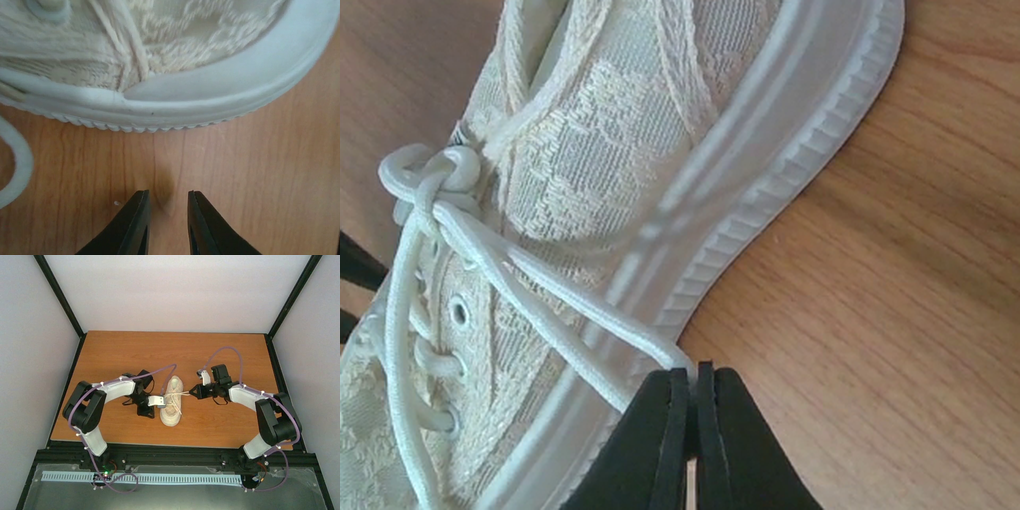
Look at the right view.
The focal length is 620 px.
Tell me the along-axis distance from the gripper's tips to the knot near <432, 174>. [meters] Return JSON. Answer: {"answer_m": 0.051}
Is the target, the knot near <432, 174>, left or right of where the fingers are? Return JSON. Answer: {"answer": "left"}
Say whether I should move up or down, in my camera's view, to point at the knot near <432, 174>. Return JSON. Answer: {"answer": "up"}
